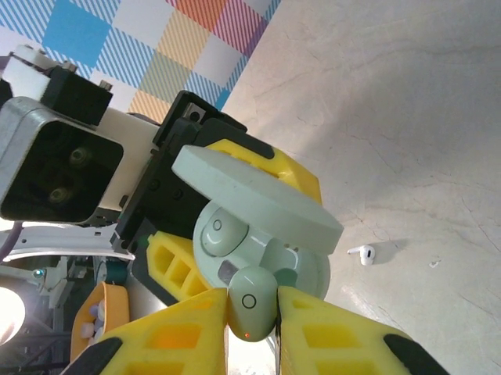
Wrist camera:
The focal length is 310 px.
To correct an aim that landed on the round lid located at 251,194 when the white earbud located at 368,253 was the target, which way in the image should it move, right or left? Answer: right
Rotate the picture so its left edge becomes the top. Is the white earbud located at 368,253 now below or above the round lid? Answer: below
